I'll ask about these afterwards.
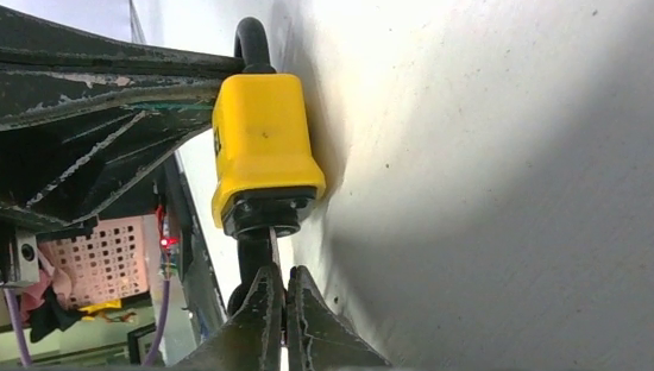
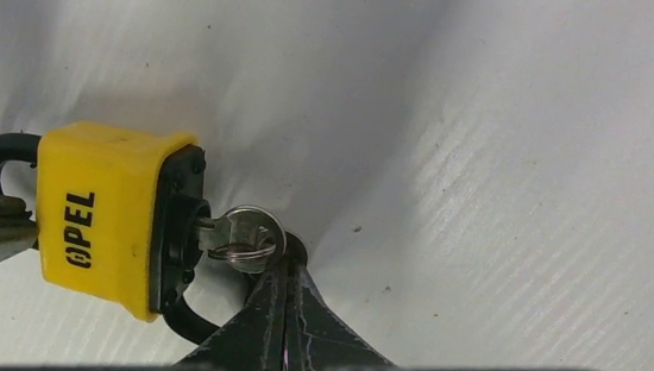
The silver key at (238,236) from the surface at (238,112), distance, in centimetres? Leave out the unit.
3.5
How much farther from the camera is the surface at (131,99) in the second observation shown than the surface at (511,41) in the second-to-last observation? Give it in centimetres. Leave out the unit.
6.4
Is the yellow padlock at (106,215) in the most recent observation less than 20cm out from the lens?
yes
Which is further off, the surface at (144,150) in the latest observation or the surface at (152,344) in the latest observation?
surface at (152,344) in the latest observation
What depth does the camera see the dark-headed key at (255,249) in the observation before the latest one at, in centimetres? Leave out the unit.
14.5
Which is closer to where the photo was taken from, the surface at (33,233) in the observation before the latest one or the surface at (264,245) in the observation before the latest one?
surface at (264,245) in the observation before the latest one
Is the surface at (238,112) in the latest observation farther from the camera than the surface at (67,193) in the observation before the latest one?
no
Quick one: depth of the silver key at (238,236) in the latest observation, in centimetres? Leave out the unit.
14.4
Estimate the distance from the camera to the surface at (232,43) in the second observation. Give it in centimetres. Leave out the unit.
13.9
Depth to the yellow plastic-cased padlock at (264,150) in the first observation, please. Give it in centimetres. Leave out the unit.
13.4
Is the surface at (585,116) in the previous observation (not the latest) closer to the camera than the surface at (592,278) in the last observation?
yes
